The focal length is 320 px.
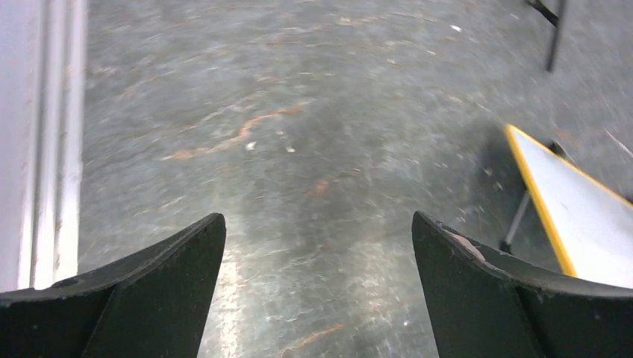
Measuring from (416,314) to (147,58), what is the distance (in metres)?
0.445

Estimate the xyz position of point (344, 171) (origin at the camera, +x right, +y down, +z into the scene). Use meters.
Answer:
(0.028, -0.011, 0.399)

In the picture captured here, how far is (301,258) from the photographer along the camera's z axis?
38.2 centimetres

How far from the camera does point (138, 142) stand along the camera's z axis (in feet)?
1.183

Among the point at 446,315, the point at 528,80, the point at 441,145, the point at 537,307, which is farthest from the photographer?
the point at 528,80

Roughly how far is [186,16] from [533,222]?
20.56 inches

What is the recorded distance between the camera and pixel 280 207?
0.382 m

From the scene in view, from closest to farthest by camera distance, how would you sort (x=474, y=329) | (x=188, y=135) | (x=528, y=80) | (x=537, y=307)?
(x=537, y=307), (x=474, y=329), (x=188, y=135), (x=528, y=80)

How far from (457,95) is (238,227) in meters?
0.333

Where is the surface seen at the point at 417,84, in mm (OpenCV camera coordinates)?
(127, -127, 426)

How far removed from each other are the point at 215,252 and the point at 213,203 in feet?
0.813

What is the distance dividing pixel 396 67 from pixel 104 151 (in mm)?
364

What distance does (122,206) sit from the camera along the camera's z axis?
1.157 ft

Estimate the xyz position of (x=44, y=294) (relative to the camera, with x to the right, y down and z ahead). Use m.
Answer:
(-0.054, 0.022, 0.062)

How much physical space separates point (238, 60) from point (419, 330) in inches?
15.72

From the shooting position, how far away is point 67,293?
0.063m

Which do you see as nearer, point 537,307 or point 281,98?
point 537,307

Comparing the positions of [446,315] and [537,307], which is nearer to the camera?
[537,307]

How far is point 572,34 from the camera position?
0.477m

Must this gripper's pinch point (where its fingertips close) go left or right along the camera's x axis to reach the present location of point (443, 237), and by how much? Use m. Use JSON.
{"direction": "right", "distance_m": 0.044}

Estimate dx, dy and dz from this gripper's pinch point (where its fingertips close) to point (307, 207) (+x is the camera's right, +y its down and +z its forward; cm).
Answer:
(-1.4, 1.4, 23.9)

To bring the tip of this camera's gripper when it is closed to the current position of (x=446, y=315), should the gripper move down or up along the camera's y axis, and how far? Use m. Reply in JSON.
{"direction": "down", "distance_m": 0.027}

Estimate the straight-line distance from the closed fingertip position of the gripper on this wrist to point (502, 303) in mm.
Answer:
88

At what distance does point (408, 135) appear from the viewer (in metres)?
0.418

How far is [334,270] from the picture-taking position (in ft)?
1.272

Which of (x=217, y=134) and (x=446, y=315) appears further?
(x=217, y=134)

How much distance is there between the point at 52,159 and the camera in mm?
344
